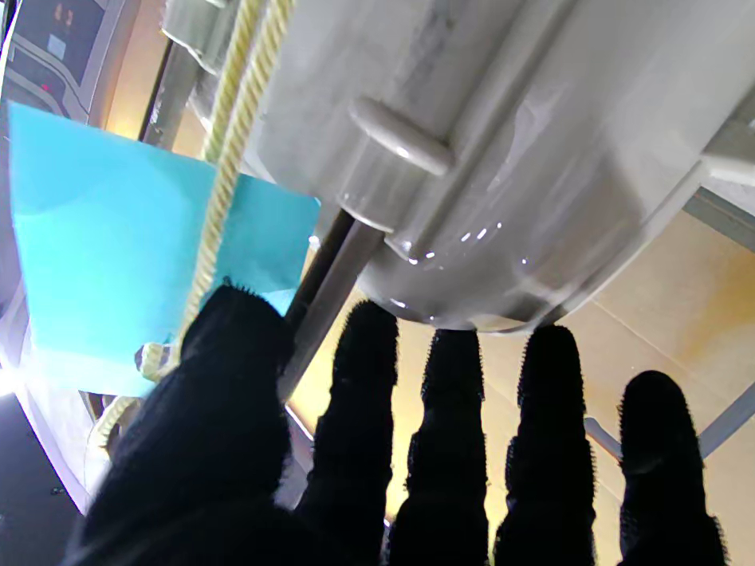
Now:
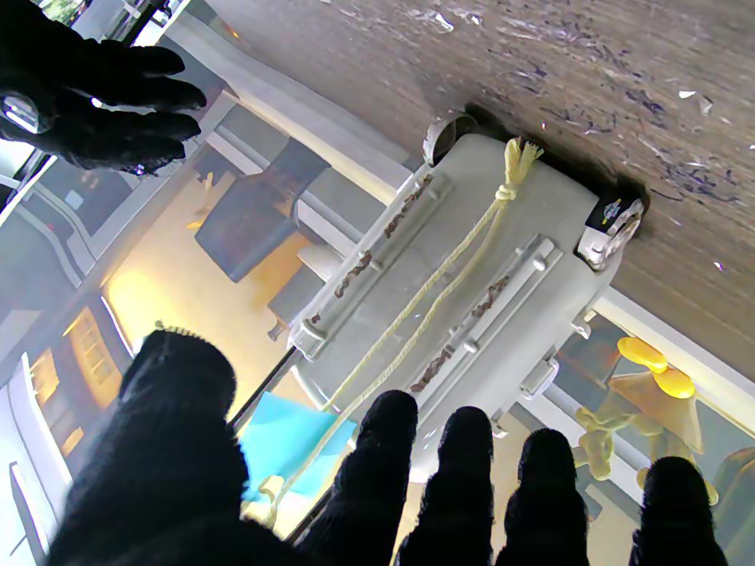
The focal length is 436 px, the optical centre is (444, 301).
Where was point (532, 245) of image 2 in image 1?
out of view
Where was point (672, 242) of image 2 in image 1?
out of view
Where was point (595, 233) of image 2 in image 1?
out of view
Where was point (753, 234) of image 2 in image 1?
out of view
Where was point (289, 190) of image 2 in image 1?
out of view
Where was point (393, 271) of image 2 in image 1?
out of view
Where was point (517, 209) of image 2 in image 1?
out of view
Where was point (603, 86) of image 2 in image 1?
out of view
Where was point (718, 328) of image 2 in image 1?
out of view
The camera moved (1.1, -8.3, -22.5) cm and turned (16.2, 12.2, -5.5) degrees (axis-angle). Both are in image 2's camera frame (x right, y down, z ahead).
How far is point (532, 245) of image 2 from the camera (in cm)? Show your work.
In image 1: out of view, so can't triangulate
Depth ≈ 32.1 cm
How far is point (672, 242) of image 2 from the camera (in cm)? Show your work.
In image 1: out of view, so can't triangulate
Depth ≈ 32.8 cm
